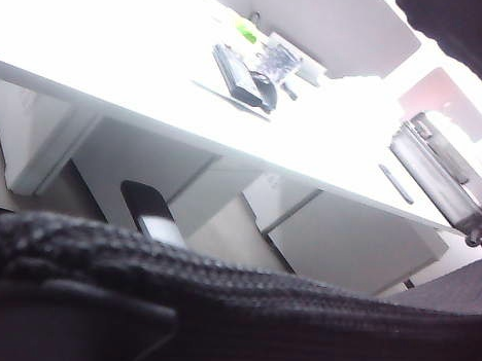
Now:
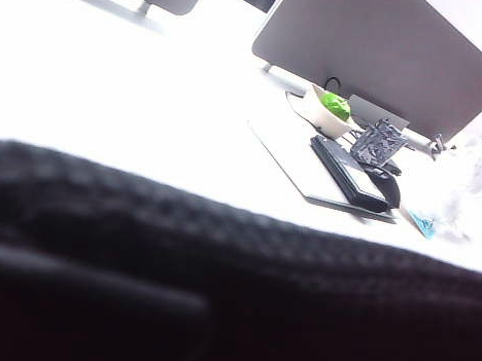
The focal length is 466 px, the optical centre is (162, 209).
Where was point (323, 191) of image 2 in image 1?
[212, 84]
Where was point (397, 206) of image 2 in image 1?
[274, 107]
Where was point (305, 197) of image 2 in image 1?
[195, 83]
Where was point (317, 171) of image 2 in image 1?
[210, 69]
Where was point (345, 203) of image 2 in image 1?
[228, 95]
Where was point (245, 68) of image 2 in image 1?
out of view
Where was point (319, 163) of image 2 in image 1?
[215, 64]
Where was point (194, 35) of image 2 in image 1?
out of view
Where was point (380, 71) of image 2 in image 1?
[299, 13]
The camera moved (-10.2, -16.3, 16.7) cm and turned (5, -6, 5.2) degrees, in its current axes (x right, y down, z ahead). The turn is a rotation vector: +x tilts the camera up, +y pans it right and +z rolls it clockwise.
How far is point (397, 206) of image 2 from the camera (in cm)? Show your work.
Match in image 1: (274, 107)
Lens distortion: small
With the camera's turn undone = (274, 107) rotated by (-5, 6, -5.2) degrees = (317, 134)
Parallax in x = 317 - 397 = -80 px
Pixels from centre = 317 - 162 = 155 px
Depth = (focal length * move right - pixels from centre * move ahead) / parallax = (466 * (-10.2) - 155 * 16.7) / (-80) = (-4753.2 - 2588.5) / (-80) = -7341.7 / (-80) = 91.8 cm
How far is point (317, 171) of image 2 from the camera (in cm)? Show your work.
Match in image 1: (210, 69)
Lens distortion: small
With the camera's turn undone = (210, 69) rotated by (-5, 6, -5.2) degrees = (247, 105)
Parallax in x = 247 - 317 = -70 px
Pixels from centre = 247 - 162 = 85 px
Depth = (focal length * move right - pixels from centre * move ahead) / parallax = (466 * (-10.2) - 85 * 16.7) / (-70) = (-4753.2 - 1419.5) / (-70) = -6172.7 / (-70) = 88.2 cm
